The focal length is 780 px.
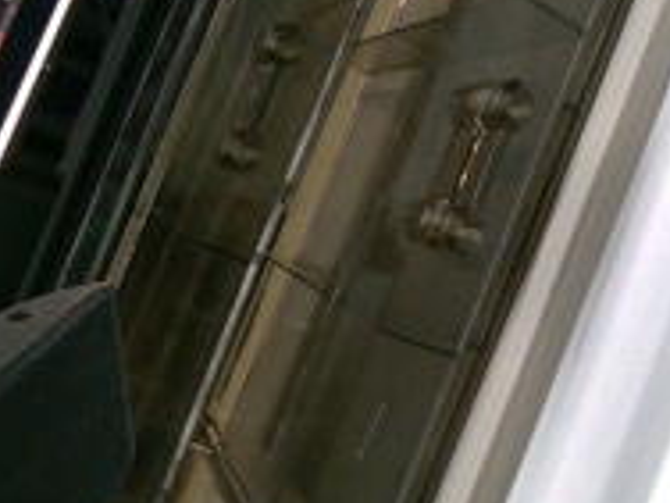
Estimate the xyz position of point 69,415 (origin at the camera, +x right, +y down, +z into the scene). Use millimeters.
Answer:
(-27, 17, 84)

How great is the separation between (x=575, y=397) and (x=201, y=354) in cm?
9.0

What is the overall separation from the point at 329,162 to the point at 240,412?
0.210 feet

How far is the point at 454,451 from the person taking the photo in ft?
0.71

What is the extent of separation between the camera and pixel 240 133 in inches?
6.92

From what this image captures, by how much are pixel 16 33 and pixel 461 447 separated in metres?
1.42

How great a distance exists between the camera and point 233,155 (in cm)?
17.4

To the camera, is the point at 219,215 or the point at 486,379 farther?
the point at 486,379

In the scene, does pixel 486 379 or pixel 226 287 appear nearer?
pixel 226 287

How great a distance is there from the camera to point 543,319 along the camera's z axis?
201mm

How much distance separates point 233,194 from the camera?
18.5 cm

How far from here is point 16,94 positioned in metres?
1.43

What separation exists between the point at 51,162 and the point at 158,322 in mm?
1412

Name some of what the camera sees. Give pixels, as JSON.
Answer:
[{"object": "bar handle", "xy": [475, 162]}]

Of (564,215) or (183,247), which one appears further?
(564,215)

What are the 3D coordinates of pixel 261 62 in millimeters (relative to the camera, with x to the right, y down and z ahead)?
(-16, -43, 182)

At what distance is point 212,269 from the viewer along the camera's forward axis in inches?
7.32

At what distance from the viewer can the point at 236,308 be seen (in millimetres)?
189
